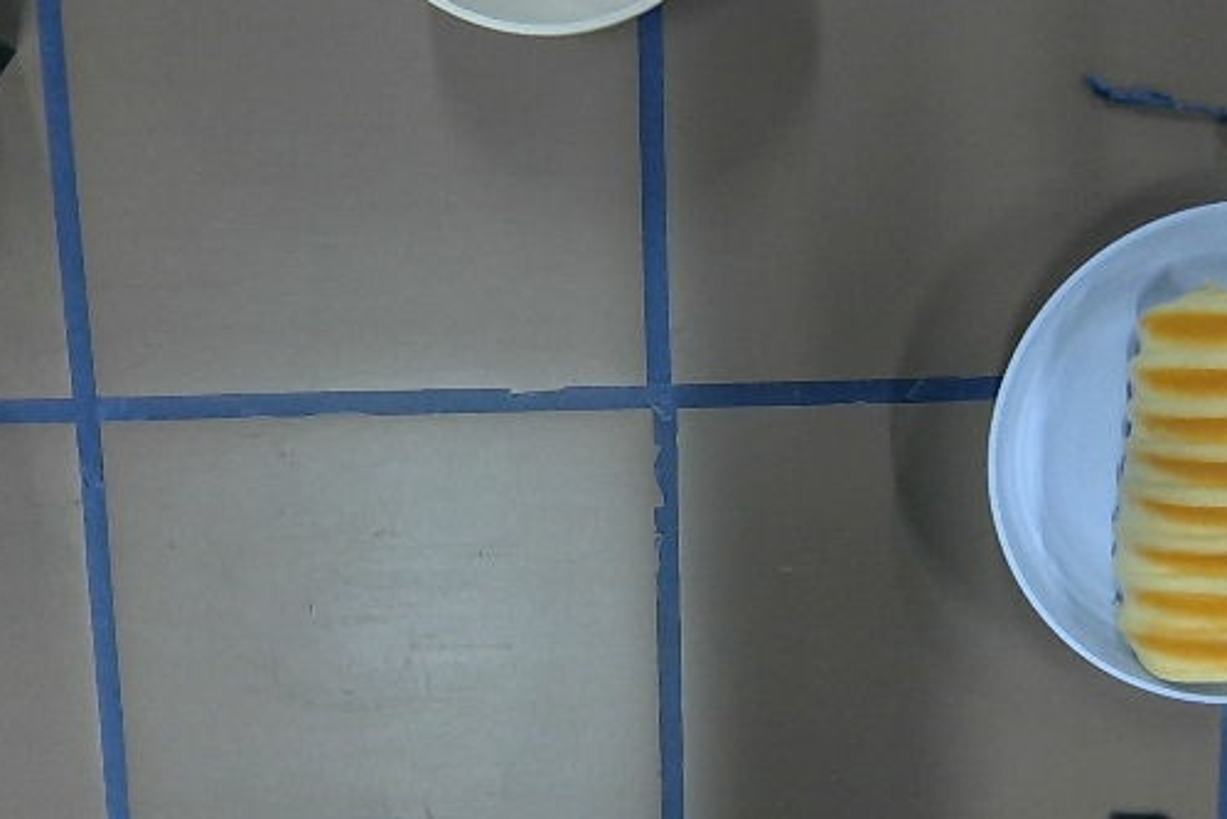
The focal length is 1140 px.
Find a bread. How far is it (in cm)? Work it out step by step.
Position in the image: (1208, 532)
Endpoints: (1209, 286), (1209, 682)
Span in the image = 682 - 286 = 396 px
True span ≈ 15.3 cm
Depth = focal length · true span / span in the image = 1140 · 15.3 / 396 = 44.0 cm
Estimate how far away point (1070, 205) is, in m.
0.46
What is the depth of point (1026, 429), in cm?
46.3
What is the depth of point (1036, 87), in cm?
45.5
